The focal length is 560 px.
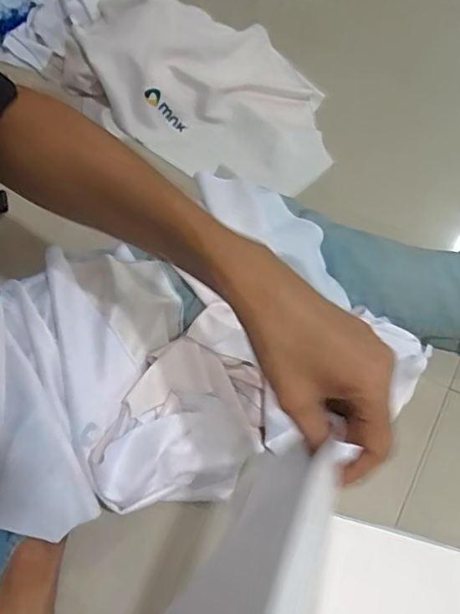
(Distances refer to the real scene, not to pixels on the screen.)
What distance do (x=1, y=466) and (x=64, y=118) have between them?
263 millimetres

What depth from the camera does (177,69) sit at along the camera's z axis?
0.72 metres

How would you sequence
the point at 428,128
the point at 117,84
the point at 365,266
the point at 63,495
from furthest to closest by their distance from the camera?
the point at 428,128
the point at 117,84
the point at 365,266
the point at 63,495

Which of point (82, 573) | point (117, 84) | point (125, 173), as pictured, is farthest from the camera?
point (117, 84)

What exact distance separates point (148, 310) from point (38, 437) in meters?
0.14

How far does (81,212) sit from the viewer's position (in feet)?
1.25

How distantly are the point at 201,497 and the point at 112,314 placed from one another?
193 millimetres

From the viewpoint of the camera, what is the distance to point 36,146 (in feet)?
1.22

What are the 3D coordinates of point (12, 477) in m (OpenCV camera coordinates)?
(-0.169, 0.132, 0.426)

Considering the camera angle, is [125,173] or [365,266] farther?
[365,266]

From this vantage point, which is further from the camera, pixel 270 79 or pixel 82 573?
pixel 270 79

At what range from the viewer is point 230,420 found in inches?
20.42

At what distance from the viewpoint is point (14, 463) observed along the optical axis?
1.412ft

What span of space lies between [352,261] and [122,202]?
30.6 centimetres

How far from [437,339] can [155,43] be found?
1.609 feet

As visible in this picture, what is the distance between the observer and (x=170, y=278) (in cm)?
51.8

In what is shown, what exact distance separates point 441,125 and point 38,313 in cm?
96.4

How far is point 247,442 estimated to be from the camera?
0.52m

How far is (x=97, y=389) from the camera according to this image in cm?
47.0

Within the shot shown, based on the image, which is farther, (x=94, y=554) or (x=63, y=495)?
(x=94, y=554)

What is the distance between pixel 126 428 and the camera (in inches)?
18.66

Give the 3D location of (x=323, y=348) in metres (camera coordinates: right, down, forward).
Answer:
(0.051, 0.023, 0.301)

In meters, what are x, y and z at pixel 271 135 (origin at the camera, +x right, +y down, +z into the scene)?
(0.053, -0.221, 0.734)
